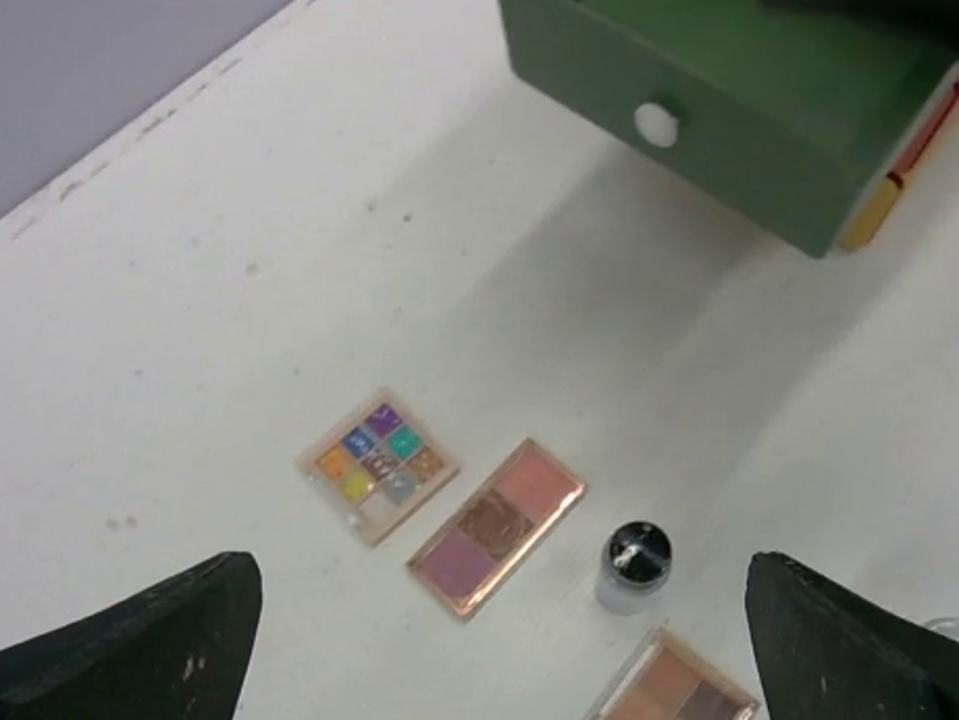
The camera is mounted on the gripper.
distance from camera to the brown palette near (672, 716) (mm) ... 433
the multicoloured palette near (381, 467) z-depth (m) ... 0.483
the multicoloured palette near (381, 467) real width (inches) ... 2.7
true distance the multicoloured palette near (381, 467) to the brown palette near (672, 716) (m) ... 0.218
